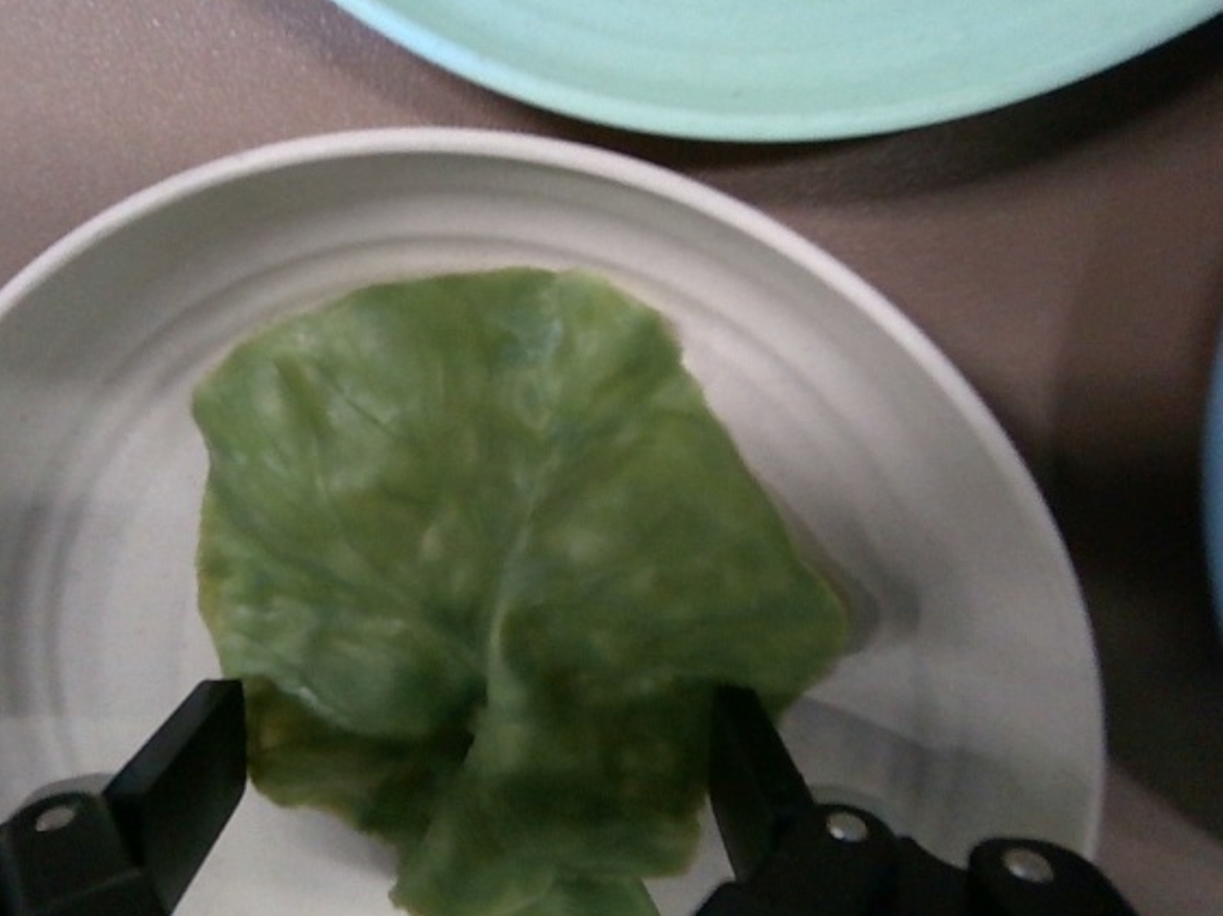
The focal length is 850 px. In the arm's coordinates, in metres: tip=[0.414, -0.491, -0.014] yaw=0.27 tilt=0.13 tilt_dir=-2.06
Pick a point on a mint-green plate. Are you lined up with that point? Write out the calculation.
Mint-green plate: at (696, 9)
Spot straight below the gripper: (479, 732)
Error right in the image ≈ 0.037 m
Error up in the image ≈ 0.124 m
Image right, in the arm's axes = (cos(yaw), sin(yaw)) = (cos(0.27), sin(0.27)) = (0.964, 0.267)
Image up, in the arm's axes = (-sin(yaw), cos(yaw)) = (-0.267, 0.964)
Move = error right · image right + error up · image up = 0.037 · (0.964, 0.267) + 0.124 · (-0.267, 0.964) = (0.003, 0.129) m
Goal = tip + move = (0.414, -0.491) + (0.003, 0.129) = (0.417, -0.362) m
Length of the move = √(0.003² + 0.129²) = 0.129 m
Lined up (within 0.02 m)? 0.129 ≥ 0.02, so no
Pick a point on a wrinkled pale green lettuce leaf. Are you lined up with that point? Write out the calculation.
Wrinkled pale green lettuce leaf: at (493, 550)
Spot straight below the gripper: (479, 732)
Error right in the image ≈ 0.008 m
Error up in the image ≈ 0.047 m
Image right, in the arm's axes = (cos(yaw), sin(yaw)) = (cos(0.27), sin(0.27)) = (0.964, 0.267)
Image up, in the arm's axes = (-sin(yaw), cos(yaw)) = (-0.267, 0.964)
Move = error right · image right + error up · image up = 0.008 · (0.964, 0.267) + 0.047 · (-0.267, 0.964) = (-0.005, 0.047) m
Goal = tip + move = (0.414, -0.491) + (-0.005, 0.047) = (0.409, -0.444) m
Length of the move = √((-0.005)² + 0.047²) = 0.047 m
Lined up (within 0.02 m)? 0.047 ≥ 0.02, so no
